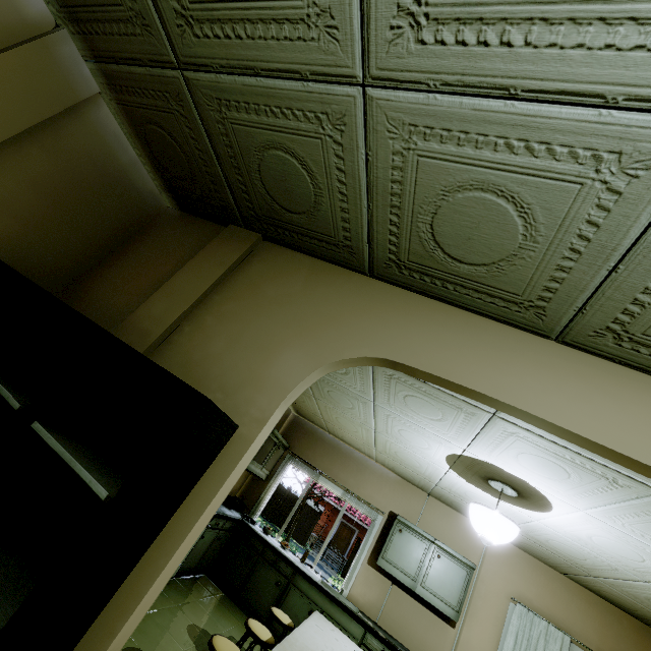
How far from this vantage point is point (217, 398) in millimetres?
1651

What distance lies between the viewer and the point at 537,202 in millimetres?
1149

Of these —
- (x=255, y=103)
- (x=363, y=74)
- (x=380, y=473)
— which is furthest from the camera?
(x=380, y=473)

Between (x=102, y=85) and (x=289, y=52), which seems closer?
(x=289, y=52)

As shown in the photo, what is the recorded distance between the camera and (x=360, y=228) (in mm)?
1713

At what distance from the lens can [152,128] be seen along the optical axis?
6.71 ft

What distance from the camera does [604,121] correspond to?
90 centimetres

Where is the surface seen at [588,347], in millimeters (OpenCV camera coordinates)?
(1207, 100, 1494)

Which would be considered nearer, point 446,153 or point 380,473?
point 446,153

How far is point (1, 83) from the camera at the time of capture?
1671 millimetres

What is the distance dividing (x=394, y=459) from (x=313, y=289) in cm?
396

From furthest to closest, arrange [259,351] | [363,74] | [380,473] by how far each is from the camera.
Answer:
1. [380,473]
2. [259,351]
3. [363,74]

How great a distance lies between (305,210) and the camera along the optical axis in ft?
6.03

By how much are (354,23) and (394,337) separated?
4.14 feet

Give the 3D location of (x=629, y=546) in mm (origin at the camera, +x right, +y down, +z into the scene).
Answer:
(2644, 1926, 2834)

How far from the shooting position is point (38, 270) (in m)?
2.14

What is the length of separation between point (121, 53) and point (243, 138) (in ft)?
2.58

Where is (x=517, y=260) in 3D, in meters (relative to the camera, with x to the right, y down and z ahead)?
(0.80, -0.27, 1.36)

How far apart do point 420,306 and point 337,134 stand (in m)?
0.95

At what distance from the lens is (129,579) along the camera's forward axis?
1256mm

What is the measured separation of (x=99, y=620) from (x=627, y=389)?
2.30m

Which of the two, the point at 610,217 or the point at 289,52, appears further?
the point at 289,52

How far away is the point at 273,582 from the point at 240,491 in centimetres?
164
